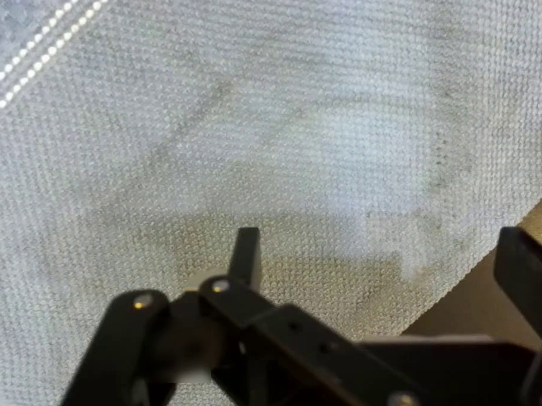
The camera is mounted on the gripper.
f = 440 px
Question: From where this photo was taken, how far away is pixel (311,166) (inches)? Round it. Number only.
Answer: 10

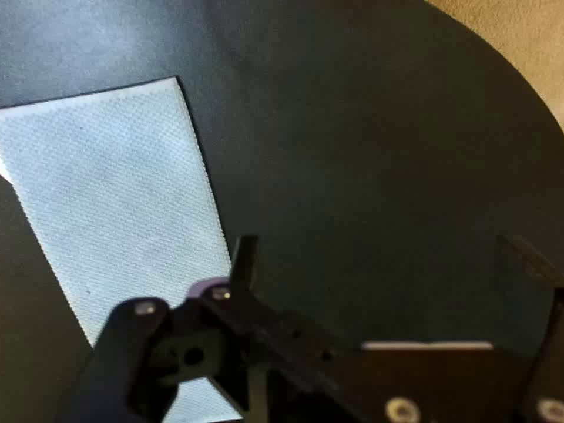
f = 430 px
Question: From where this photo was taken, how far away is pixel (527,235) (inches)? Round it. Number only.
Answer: 22

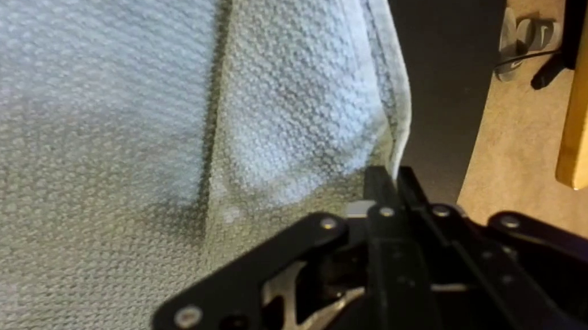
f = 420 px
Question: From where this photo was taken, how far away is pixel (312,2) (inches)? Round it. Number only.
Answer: 6

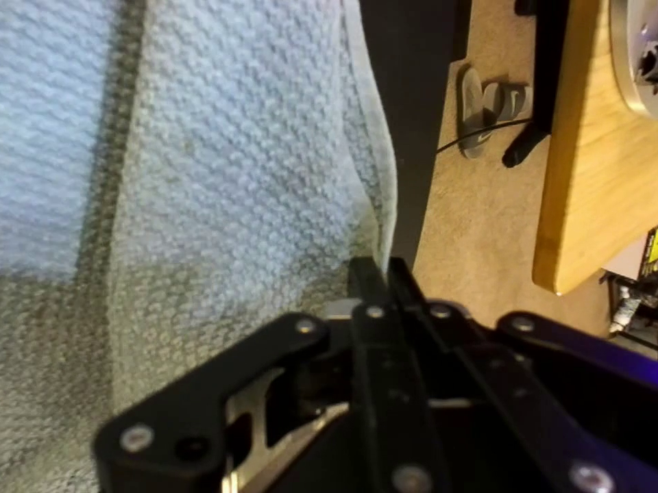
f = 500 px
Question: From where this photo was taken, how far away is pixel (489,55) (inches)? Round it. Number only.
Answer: 56

